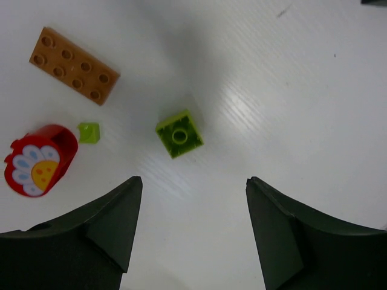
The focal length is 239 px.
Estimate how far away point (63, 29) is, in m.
0.187
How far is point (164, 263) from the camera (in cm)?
29.0
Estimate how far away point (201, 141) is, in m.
0.207
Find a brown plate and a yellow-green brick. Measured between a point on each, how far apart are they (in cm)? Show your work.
Brown plate: at (74, 65), depth ≈ 19.0 cm
Yellow-green brick: at (179, 133), depth ≈ 21.2 cm
Gap across the image ≈ 9.9 cm
Depth gap = 21.2 − 19.0 = 2.2 cm
Total distance = √(gap across the image² + depth gap²) = √(9.9² + 2.2²) = 10.1 cm
